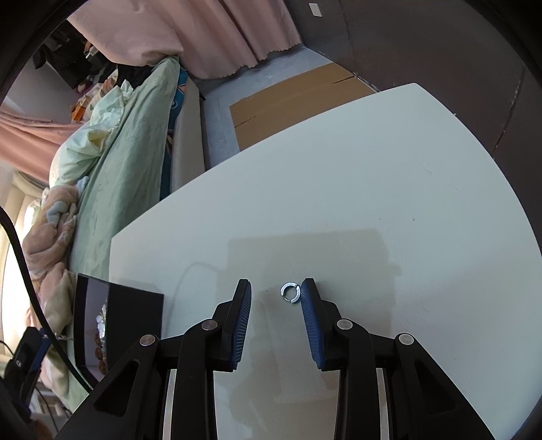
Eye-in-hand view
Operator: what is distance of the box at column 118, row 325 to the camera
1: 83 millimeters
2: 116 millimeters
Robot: 2
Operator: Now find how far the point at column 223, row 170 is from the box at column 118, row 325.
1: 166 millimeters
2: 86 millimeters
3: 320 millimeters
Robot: 1
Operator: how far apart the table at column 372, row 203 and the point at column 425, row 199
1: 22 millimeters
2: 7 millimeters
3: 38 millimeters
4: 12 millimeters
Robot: 3
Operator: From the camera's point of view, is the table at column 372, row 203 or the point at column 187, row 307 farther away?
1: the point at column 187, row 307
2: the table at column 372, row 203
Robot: 1
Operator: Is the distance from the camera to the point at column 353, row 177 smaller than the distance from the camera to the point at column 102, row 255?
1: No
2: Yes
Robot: 2
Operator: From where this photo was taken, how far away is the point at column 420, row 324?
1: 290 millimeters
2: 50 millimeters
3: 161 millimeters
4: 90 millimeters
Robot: 4
